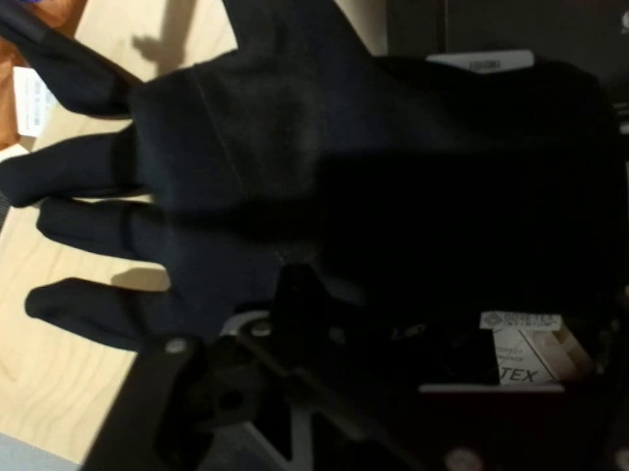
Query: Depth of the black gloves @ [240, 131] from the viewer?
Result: Somewhere near 15.3 centimetres.
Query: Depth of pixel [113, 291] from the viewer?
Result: Somewhere near 17.1 centimetres.
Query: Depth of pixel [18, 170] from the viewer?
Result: Somewhere near 19.1 centimetres.
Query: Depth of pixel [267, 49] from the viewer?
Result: Somewhere near 14.9 centimetres.
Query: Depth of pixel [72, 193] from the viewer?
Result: Somewhere near 18.9 centimetres.
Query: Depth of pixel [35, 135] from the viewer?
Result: Somewhere near 24.2 centimetres.
